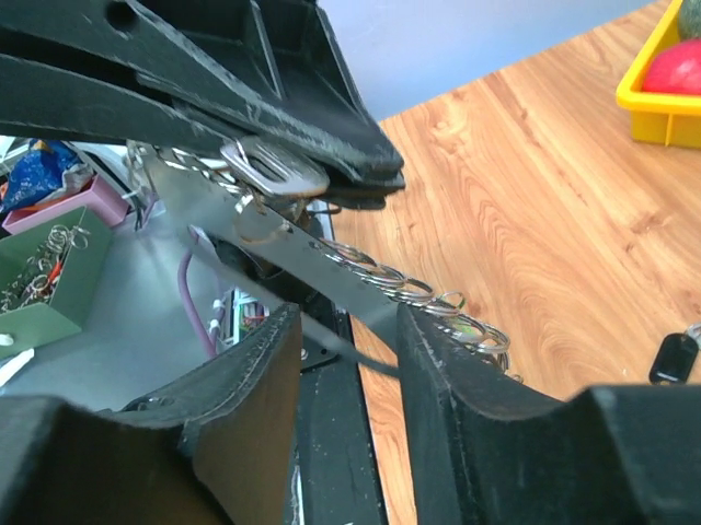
> need to line the fingers up with the glossy black oblong tag, which way, left or right?
right
> What is the projected distance from the fingertips to the glossy black oblong tag along the approach direction?
0.076 m
